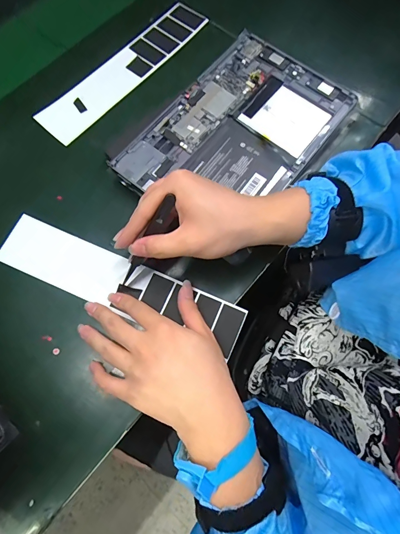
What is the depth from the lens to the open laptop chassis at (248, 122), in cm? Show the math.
Edges: (137, 192), (286, 55)
True size parallel to the image plane ≈ 23.4 cm
Size in pixels = √((286 − 137)² + (192 − 55)²) = 202 px
Focal length ≈ 330 px
Distance from the camera = focal length × true size ÷ size in pixels = 330 × 23.4 ÷ 202 = 38.2 cm
